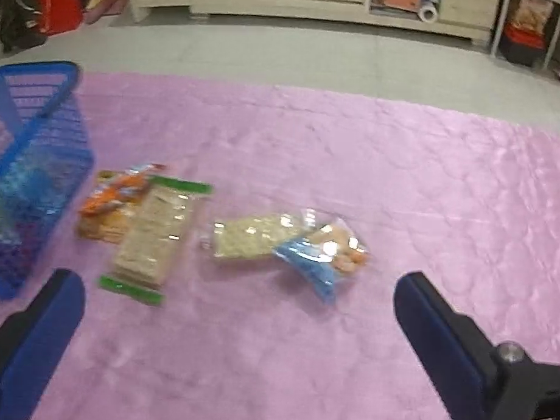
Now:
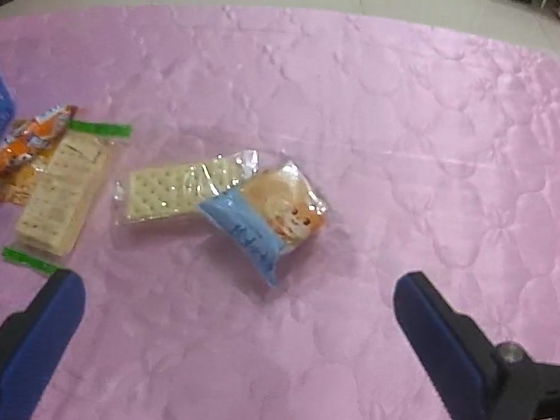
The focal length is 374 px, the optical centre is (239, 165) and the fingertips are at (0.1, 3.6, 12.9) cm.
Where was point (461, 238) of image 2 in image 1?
[462, 274]
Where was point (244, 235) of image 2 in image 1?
[310, 270]
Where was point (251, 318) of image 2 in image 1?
[312, 331]
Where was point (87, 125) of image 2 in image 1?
[171, 181]
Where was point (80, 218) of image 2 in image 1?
[171, 256]
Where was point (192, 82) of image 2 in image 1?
[256, 152]
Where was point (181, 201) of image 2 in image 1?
[260, 245]
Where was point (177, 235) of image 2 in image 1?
[254, 270]
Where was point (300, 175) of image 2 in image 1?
[347, 227]
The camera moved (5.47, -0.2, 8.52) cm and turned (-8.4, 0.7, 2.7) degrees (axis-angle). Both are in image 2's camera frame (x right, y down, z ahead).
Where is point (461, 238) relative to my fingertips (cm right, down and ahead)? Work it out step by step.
Match in image 1: (462, 274)
Lens distortion: too large to triangulate
Estimated depth ≈ 22.0 cm
Right of the camera ≈ 15.3 cm
Down from the camera ≈ 5.0 cm
From the fingertips = (right, down, depth) - fingertips = (15.3, 5.0, 22.0) - (0.1, 3.6, 12.9) = (15.2, 1.4, 9.1) cm
Would closing now pinch that exact spot? no
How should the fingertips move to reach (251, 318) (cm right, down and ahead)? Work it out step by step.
Match in image 1: (312, 331)
Lens distortion: too large to triangulate
Estimated depth ≈ 21.1 cm
Right of the camera ≈ 0.7 cm
Down from the camera ≈ 9.2 cm
From the fingertips = (right, down, depth) - fingertips = (0.7, 9.2, 21.1) - (0.1, 3.6, 12.9) = (0.6, 5.6, 8.2) cm
Would closing now pinch that exact spot? no
